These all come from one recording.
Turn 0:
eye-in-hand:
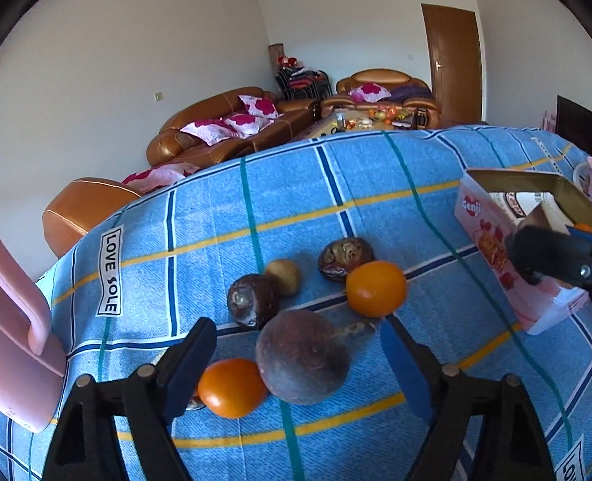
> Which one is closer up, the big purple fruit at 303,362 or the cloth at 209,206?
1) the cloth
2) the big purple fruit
2) the big purple fruit
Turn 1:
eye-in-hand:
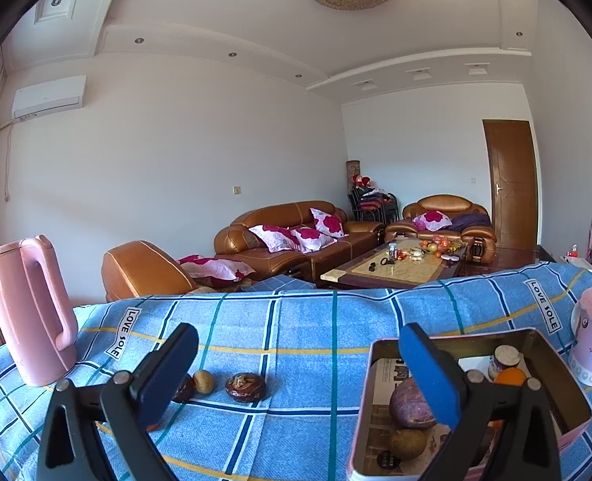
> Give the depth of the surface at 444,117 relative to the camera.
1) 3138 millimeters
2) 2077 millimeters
1) 3138 millimeters
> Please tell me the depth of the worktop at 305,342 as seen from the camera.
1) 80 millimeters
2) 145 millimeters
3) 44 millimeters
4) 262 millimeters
4) 262 millimeters
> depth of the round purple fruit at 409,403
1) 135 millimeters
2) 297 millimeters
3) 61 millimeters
1) 135 millimeters
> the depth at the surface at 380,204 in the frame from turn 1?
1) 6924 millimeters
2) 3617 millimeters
2) 3617 millimeters
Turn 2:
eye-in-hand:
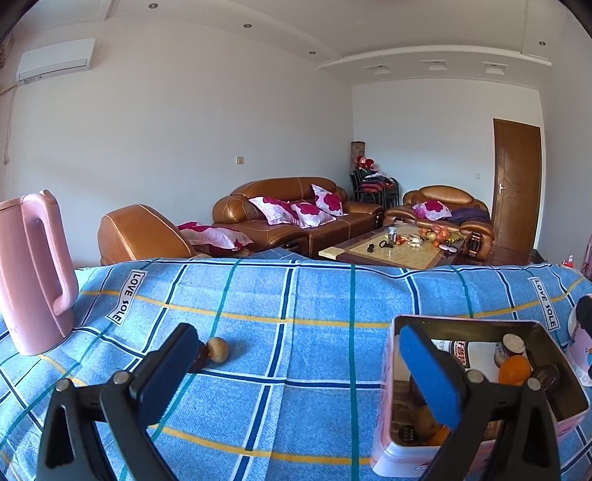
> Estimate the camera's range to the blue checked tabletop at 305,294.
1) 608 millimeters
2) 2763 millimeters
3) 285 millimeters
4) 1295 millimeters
3) 285 millimeters
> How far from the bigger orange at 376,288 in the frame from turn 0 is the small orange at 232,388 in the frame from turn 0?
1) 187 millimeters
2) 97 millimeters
2) 97 millimeters
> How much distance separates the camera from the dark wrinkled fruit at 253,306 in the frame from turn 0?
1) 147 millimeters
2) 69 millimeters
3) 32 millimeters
1) 147 millimeters
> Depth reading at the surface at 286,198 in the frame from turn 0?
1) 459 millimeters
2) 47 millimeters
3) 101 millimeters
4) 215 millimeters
4) 215 millimeters
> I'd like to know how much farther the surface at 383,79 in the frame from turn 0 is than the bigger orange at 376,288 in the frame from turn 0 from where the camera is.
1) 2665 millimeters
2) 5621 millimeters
1) 2665 millimeters
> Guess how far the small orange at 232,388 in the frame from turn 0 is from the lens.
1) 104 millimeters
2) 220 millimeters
1) 104 millimeters
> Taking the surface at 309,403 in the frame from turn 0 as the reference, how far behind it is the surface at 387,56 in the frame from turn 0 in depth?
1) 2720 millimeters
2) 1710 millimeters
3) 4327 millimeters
1) 2720 millimeters
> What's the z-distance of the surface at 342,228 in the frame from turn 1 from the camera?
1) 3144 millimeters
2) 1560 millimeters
1) 3144 millimeters
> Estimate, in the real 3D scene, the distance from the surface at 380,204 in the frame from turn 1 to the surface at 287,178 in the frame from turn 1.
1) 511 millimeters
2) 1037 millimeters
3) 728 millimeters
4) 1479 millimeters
4) 1479 millimeters
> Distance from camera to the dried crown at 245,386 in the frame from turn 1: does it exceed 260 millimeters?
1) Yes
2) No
2) No
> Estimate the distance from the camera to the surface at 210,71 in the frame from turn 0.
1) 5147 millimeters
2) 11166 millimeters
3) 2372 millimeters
3) 2372 millimeters
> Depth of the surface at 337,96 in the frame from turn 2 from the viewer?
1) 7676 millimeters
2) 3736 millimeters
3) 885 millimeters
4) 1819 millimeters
2) 3736 millimeters
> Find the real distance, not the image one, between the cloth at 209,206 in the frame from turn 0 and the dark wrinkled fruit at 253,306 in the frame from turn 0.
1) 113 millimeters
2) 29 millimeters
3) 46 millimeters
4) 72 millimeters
1) 113 millimeters
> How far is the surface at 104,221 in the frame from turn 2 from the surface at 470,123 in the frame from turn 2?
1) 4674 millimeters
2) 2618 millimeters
1) 4674 millimeters
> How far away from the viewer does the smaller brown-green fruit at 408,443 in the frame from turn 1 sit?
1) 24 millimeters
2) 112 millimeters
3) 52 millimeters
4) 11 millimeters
2) 112 millimeters
